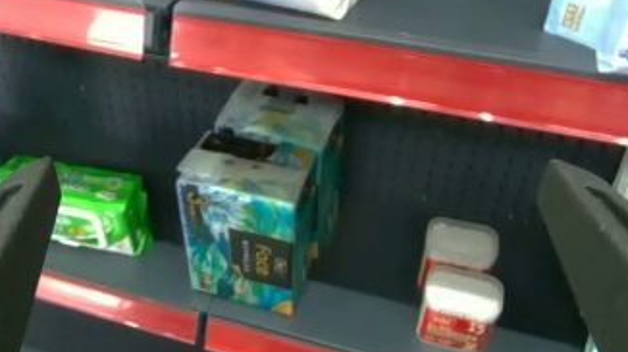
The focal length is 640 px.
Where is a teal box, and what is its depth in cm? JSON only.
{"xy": [245, 195], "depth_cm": 63.6}
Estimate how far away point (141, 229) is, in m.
0.791
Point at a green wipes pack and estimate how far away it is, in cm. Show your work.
Position in the image: (104, 202)
Endpoints: (96, 247), (107, 171)
Span in pixels = sqrt((107 - 96)^2 + (247 - 171)^2) = 77 px
True span ≈ 9.4 cm
Distance = focal length * true span / span in pixels = 640 * 9.4 / 77 = 78.1 cm
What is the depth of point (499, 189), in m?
0.761
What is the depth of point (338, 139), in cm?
74.4
